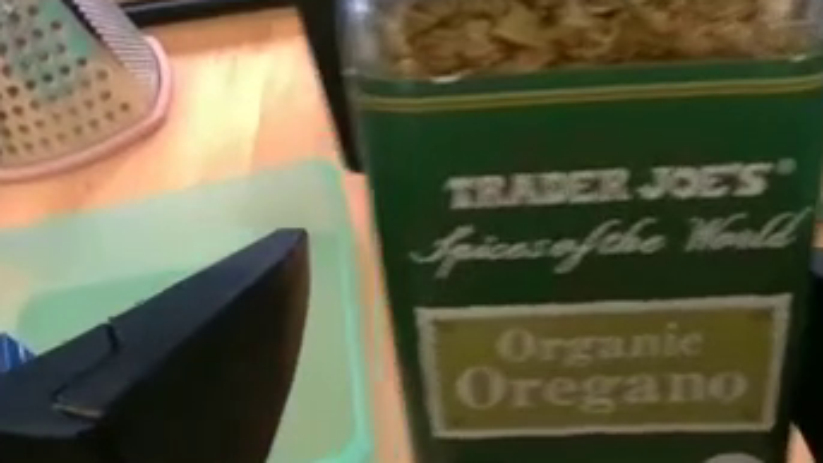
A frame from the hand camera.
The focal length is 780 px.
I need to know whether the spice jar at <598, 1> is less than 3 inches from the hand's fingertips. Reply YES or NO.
YES.
